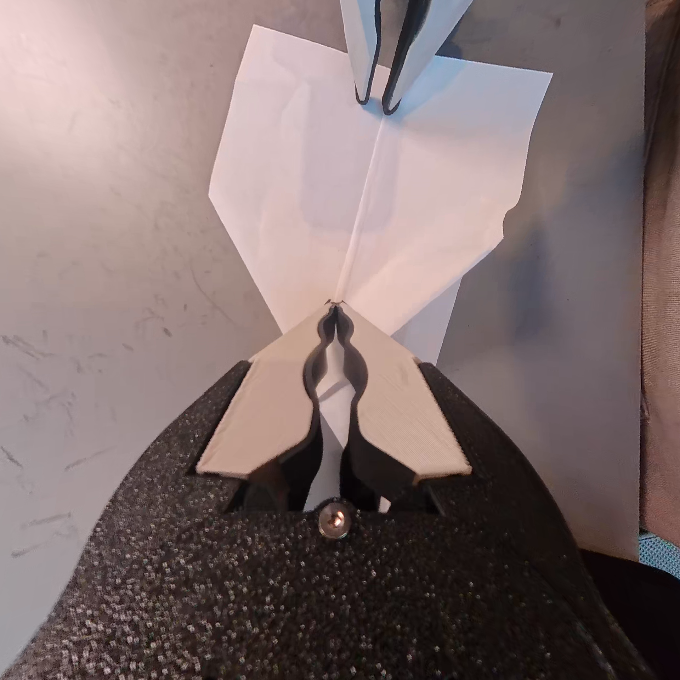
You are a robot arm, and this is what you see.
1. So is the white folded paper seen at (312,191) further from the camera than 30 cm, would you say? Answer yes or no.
no
